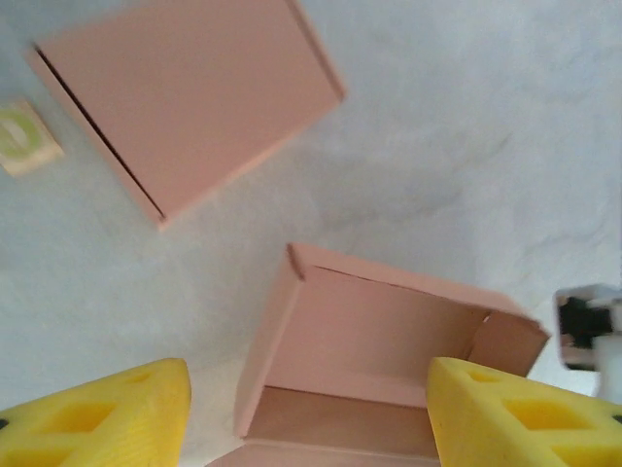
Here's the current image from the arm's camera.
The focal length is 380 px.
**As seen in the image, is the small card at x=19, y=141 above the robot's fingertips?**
yes

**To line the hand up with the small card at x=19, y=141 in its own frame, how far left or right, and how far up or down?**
left: 0.151 m, up: 0.029 m

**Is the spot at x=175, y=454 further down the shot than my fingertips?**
yes

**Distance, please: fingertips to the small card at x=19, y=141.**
0.203 m

